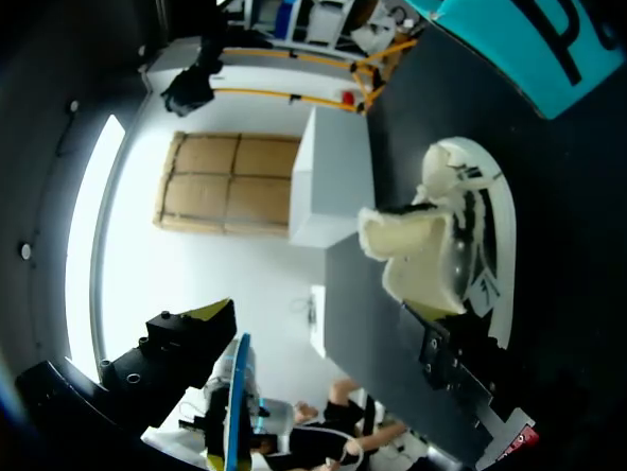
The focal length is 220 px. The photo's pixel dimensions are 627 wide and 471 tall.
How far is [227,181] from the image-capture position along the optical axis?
5.006ft

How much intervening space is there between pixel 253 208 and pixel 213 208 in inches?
11.37

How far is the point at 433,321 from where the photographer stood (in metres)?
0.08

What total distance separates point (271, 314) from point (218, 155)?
1.26 metres

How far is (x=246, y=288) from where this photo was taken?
4.995 feet

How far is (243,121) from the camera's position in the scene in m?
1.78

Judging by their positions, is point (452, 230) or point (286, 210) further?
point (286, 210)

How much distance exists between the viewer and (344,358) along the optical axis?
56.2 centimetres

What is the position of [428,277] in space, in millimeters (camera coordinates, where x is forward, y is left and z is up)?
(203, -115, -43)

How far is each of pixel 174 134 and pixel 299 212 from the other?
1579 millimetres

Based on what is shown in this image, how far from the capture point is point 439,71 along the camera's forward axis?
0.773 ft

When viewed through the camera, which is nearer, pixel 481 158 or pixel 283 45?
pixel 481 158

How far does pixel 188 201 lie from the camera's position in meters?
1.46

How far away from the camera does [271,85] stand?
1847mm

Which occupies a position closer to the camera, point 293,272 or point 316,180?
point 316,180

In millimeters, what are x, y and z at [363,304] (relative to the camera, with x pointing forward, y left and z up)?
(482, -111, -157)

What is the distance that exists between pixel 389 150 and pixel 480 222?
0.988ft

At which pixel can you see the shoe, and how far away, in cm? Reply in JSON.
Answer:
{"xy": [446, 239], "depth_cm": 14.4}
